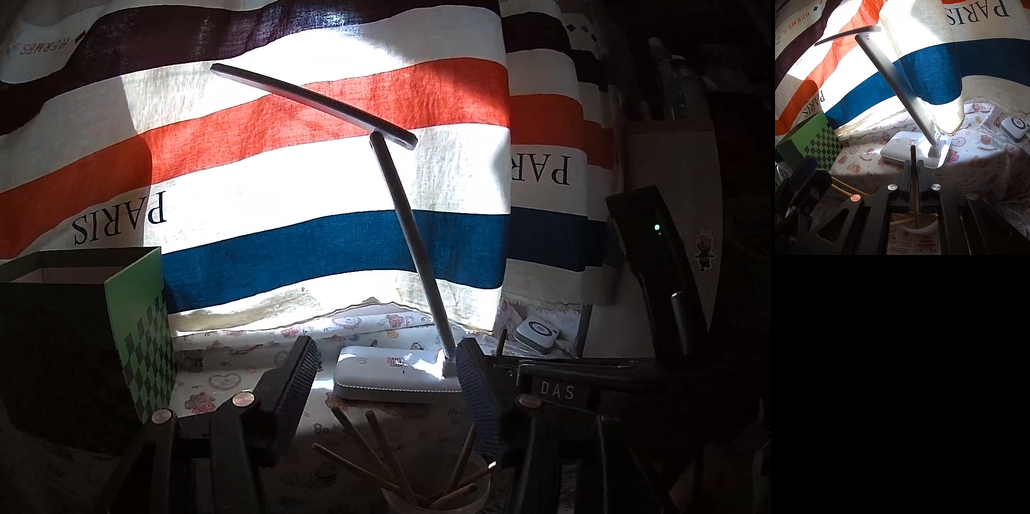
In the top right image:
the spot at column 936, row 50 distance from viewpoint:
0.100 m
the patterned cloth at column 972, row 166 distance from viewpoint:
0.183 m
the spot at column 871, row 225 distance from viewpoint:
0.044 m
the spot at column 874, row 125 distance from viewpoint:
0.306 m
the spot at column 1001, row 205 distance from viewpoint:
0.193 m
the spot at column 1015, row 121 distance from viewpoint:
0.182 m
